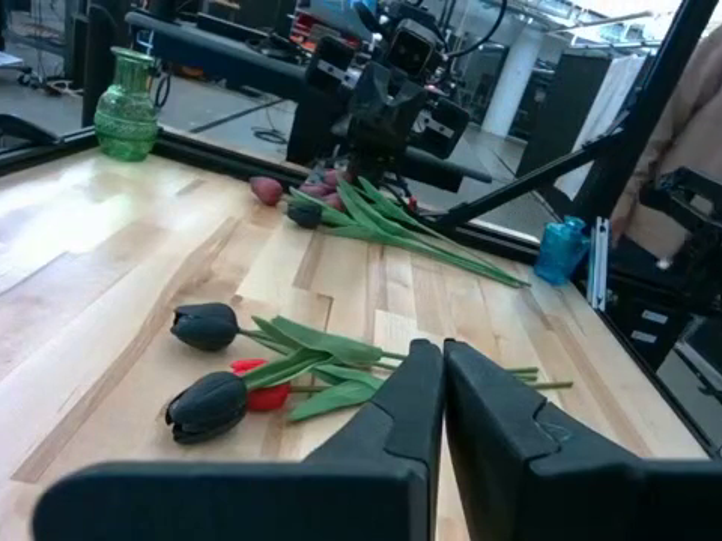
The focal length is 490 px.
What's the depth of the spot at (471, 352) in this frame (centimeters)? 9.6
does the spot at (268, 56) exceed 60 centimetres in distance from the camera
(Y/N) Y
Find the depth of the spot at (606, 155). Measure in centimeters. 70.0
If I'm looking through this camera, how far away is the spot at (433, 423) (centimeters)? 6.7
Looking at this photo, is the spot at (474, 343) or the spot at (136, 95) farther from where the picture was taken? spot at (136, 95)
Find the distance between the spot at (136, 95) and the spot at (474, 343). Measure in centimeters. 53.0
